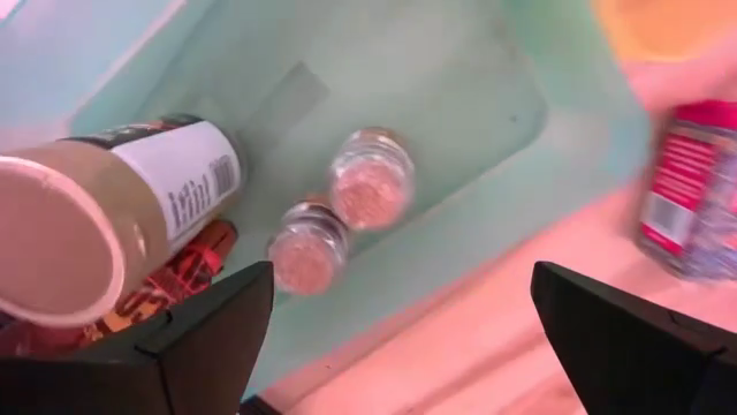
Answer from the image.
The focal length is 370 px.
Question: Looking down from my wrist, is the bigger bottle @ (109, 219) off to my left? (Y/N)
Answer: Y.

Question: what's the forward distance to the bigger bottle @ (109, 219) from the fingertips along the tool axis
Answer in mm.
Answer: About 10 millimetres.

